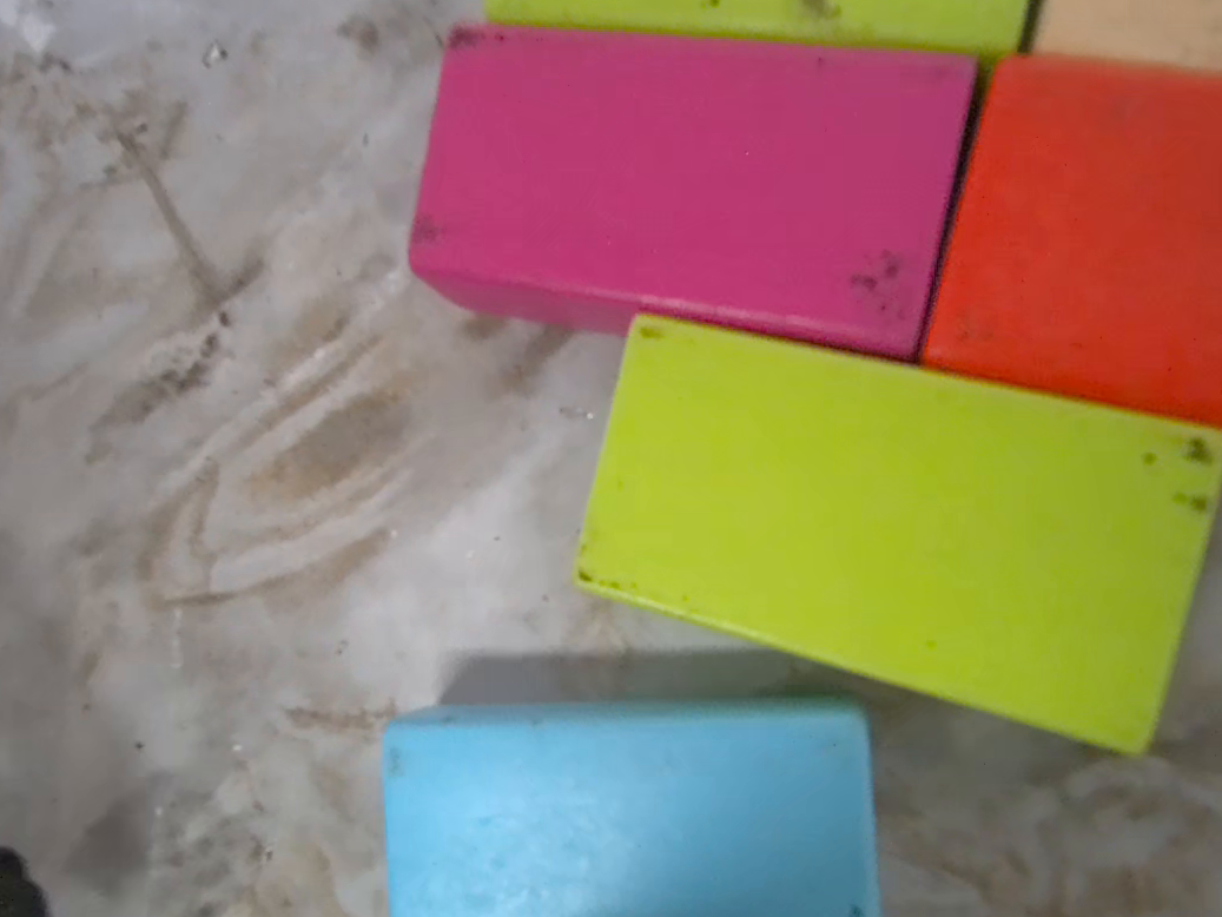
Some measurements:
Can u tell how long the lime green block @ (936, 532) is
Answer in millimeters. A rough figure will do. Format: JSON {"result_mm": 59}
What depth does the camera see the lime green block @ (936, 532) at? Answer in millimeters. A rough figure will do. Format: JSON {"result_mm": 79}
